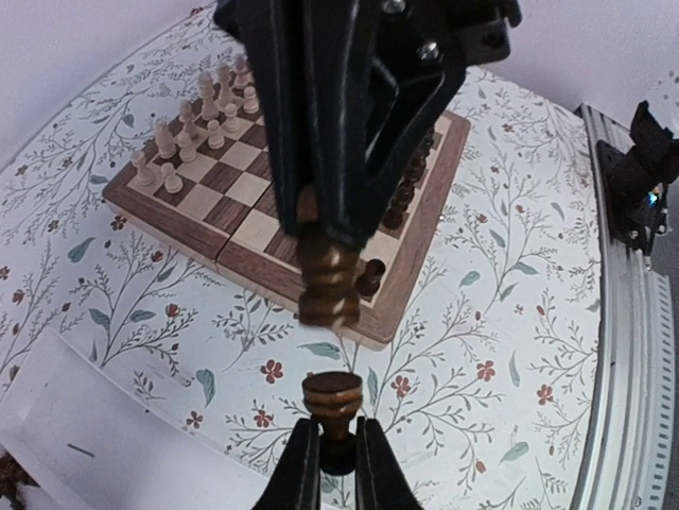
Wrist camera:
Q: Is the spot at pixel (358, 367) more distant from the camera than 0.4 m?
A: no
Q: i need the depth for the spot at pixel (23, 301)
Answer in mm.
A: 245 mm
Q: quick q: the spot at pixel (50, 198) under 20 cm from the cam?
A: no
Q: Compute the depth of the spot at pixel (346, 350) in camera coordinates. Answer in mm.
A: 265 mm
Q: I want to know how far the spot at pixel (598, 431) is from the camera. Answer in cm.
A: 23.9 cm
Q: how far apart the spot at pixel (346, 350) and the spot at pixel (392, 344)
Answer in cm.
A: 3.6 cm
